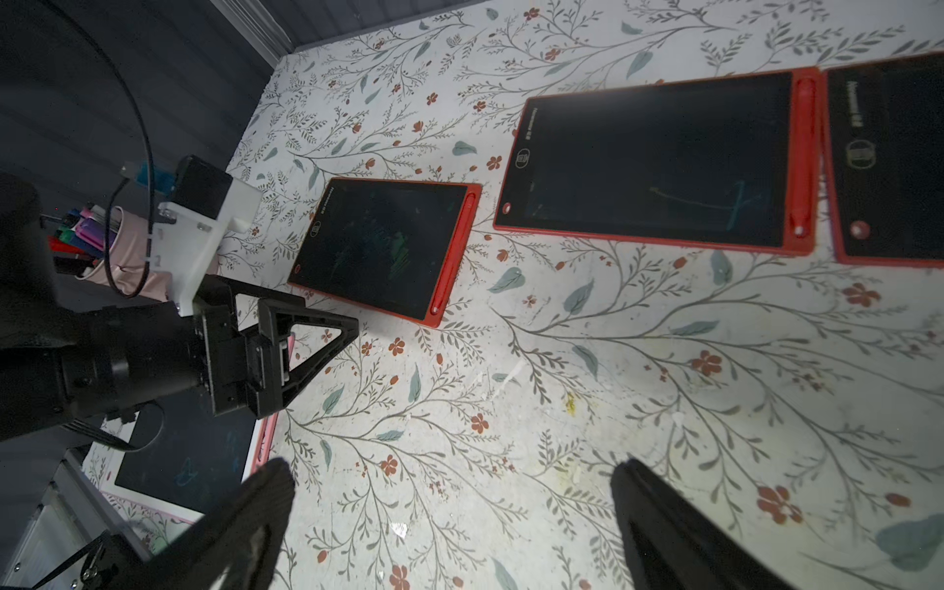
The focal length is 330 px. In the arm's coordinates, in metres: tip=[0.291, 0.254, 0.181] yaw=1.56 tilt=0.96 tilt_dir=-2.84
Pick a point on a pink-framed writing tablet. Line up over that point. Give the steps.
Pink-framed writing tablet: at (189, 455)
Going straight down, the gripper lands at: (552, 462)
Offset right in the picture: about -0.408 m
Offset up in the picture: about -0.002 m
Picture right, in the arm's axes = (cos(yaw), sin(yaw)) = (cos(1.56), sin(1.56)) = (0.011, 1.000)
Picture up, in the arm's axes = (-sin(yaw), cos(yaw)) = (-1.000, 0.011)
Move = offset right * picture right + offset up * picture up = -0.408 * (0.011, 1.000) + (-0.002) * (-1.000, 0.011) = (-0.002, -0.408) m
Goal = tip + move = (0.291, 0.254) + (-0.002, -0.408) = (0.289, -0.154) m
Distance to move = sqrt((-0.002)^2 + (-0.408)^2) = 0.408 m
Already lined up (within 0.02 m)? 0.408 >= 0.02, so no
